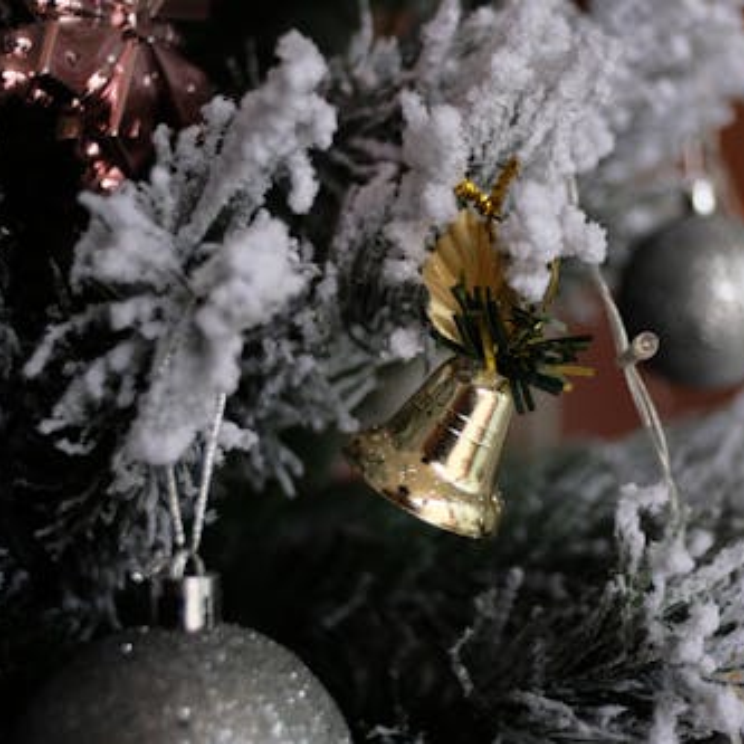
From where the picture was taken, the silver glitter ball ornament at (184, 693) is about 32.3 centimeters away.
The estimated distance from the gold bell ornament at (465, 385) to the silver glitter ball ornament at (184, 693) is 8.9 centimeters.
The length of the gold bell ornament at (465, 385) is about 7.7 centimeters.
